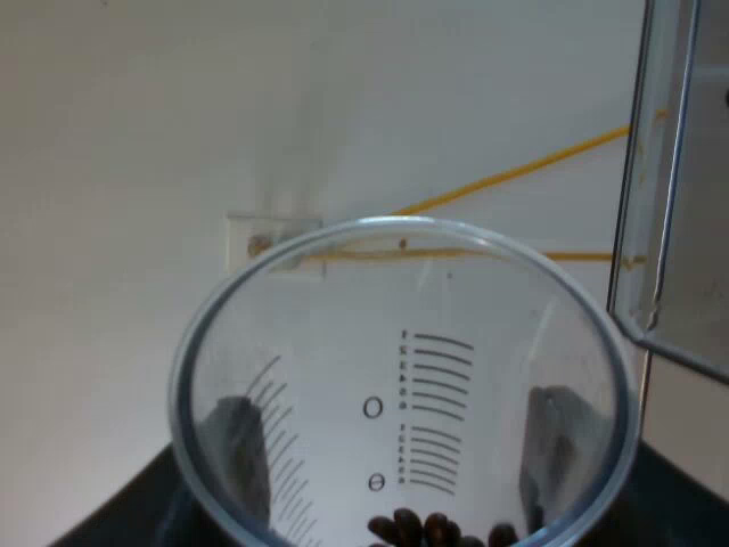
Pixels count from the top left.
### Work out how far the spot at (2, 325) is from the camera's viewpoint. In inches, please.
32.6 inches

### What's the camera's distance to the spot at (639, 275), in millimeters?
174 millimeters

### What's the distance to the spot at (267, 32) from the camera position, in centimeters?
84.1 centimeters

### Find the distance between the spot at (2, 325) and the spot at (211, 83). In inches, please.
15.0 inches

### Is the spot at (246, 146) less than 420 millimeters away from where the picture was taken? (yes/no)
No

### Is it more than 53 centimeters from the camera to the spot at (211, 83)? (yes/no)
Yes

